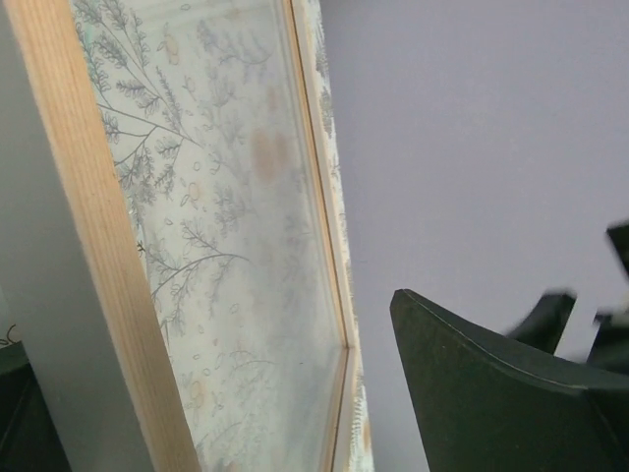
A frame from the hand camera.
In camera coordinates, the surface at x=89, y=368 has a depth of 7.4 cm.
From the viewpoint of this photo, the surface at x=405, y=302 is 13.7 cm away.
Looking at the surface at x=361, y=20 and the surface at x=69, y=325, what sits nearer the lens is the surface at x=69, y=325.
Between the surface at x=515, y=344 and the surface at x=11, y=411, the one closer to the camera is the surface at x=11, y=411.
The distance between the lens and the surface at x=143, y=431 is 7.9 cm.
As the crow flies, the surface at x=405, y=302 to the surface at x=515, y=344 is 4.3 cm.
